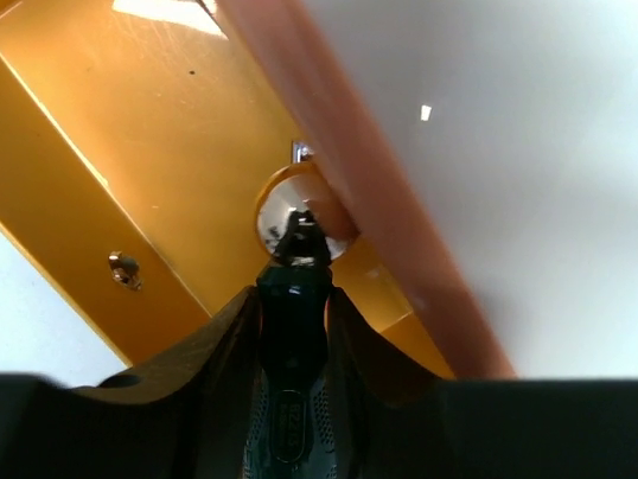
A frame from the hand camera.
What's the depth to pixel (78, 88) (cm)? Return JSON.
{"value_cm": 18.8}
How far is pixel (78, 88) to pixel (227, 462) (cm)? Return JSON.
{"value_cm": 16.5}
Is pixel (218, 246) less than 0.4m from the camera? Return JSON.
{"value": true}
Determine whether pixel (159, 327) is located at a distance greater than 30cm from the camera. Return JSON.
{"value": false}
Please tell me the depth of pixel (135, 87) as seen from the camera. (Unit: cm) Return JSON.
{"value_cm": 18.9}
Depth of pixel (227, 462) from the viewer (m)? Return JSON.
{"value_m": 0.088}
